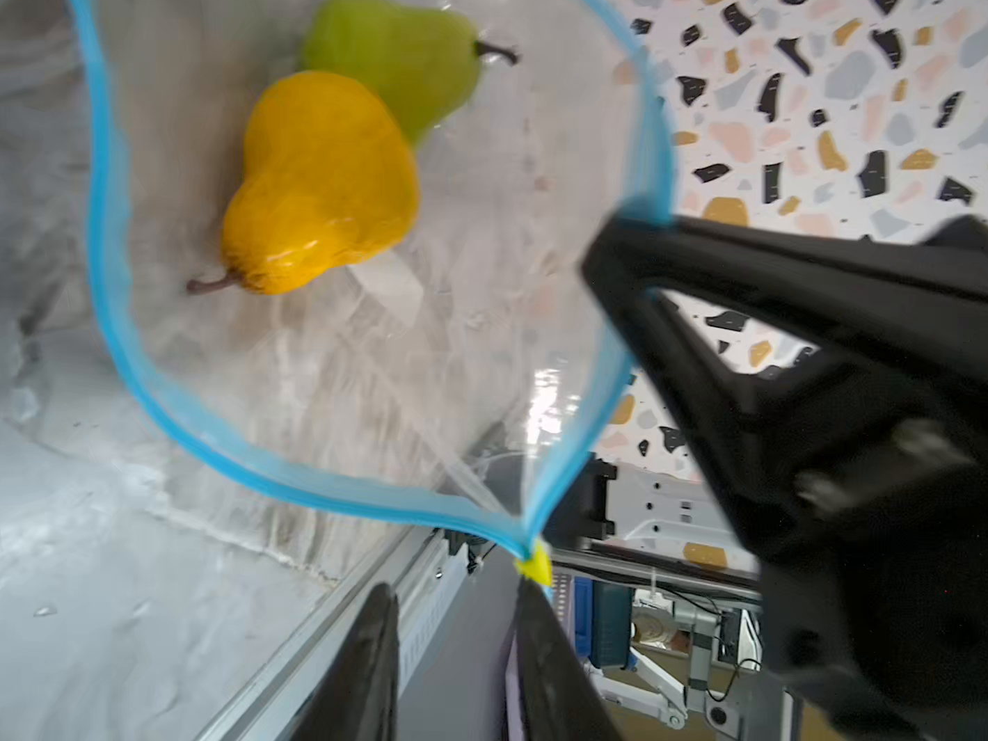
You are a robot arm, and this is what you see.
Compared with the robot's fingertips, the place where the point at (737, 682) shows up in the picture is lower.
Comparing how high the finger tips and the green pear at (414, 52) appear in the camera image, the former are lower.
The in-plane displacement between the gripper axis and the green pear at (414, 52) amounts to 0.018 metres to the left and 0.100 metres up.
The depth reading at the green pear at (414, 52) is 0.192 metres.
